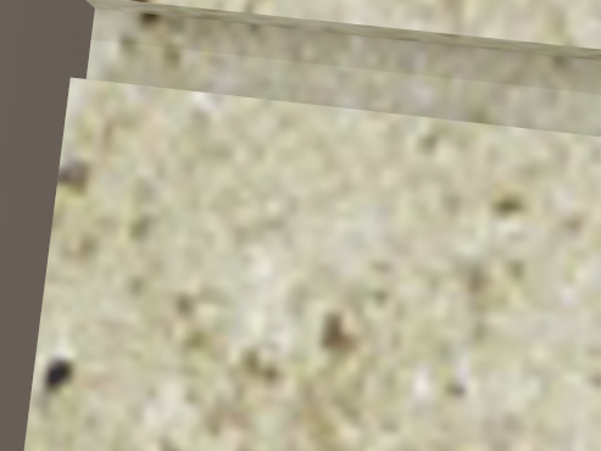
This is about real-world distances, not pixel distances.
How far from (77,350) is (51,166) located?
0.10 metres

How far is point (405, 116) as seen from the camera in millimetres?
244

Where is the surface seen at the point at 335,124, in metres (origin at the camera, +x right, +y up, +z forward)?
(0.01, 0.02, 0.24)

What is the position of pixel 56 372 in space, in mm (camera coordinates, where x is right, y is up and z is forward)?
(-57, -34, 248)

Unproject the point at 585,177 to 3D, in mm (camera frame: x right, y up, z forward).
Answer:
(63, 11, 241)

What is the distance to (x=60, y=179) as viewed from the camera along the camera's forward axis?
250mm

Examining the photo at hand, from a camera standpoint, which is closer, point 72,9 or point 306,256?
point 306,256

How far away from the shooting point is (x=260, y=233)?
0.81 feet

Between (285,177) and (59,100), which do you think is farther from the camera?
(59,100)

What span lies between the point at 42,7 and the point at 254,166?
0.12m

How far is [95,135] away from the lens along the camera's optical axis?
0.25 meters

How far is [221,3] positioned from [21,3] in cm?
11

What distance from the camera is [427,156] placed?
0.80ft

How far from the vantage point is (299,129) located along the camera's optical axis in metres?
0.25

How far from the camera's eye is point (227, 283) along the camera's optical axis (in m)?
0.25

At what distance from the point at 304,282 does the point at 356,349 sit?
19mm

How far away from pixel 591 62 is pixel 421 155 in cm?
5

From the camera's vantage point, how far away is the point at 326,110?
0.25 meters

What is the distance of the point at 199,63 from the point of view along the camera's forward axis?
261 mm

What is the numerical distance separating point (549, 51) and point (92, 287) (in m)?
0.12
